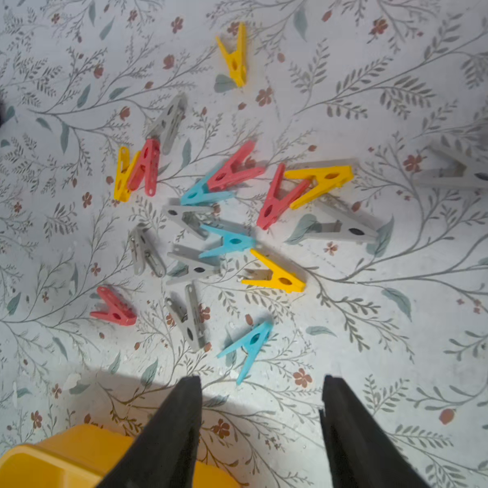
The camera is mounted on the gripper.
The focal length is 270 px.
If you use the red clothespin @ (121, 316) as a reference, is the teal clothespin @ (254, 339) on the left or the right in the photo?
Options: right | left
right
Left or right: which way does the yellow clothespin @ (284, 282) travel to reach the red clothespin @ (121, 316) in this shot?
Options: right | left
left
